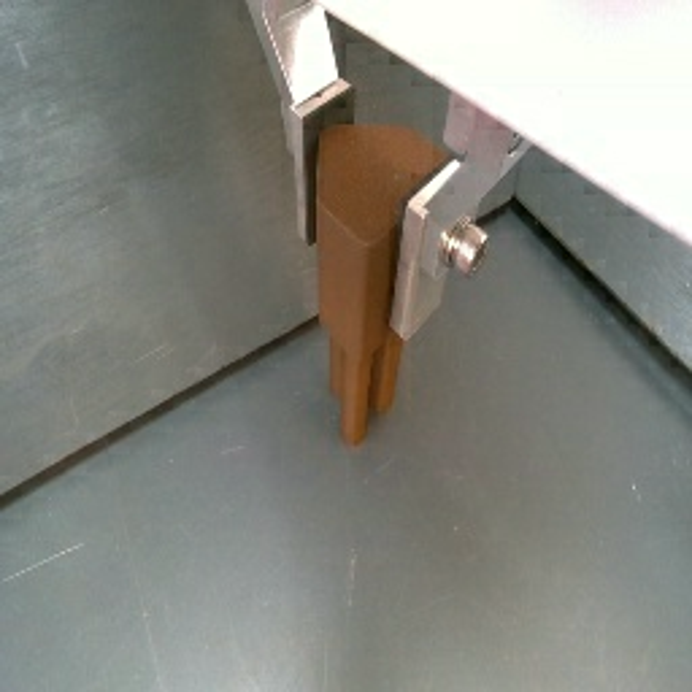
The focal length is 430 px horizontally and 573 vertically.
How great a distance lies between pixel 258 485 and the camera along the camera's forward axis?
186 millimetres

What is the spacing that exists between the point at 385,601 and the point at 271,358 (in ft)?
0.335

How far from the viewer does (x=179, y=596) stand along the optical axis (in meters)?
0.165

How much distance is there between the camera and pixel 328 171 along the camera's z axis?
5.07 inches

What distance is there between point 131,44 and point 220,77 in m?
0.037

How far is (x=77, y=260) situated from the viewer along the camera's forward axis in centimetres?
17.8

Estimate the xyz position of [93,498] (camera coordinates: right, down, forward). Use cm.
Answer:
(-10.6, 4.9, 18.3)

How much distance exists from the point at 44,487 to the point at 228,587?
9.1 centimetres

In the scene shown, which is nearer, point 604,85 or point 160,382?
point 604,85

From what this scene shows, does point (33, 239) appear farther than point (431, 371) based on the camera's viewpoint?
No

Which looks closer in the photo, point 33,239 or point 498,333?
point 33,239

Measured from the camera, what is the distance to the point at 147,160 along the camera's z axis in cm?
18.4

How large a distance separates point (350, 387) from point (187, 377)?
0.082 m

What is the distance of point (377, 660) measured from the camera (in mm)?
154

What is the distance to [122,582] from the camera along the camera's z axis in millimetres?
167

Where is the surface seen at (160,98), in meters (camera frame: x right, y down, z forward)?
(-0.077, -0.082, 0.184)

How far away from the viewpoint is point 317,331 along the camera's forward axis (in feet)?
0.739

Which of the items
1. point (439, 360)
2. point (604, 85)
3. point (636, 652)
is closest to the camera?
point (604, 85)

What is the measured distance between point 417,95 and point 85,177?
0.166 m

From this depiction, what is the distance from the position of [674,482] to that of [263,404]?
0.615ft

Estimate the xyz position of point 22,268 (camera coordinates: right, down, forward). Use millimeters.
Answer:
(-128, -25, 171)

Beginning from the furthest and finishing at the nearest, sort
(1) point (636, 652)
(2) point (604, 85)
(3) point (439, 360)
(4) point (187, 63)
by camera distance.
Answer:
(3) point (439, 360), (4) point (187, 63), (1) point (636, 652), (2) point (604, 85)

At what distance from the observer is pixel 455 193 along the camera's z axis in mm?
110
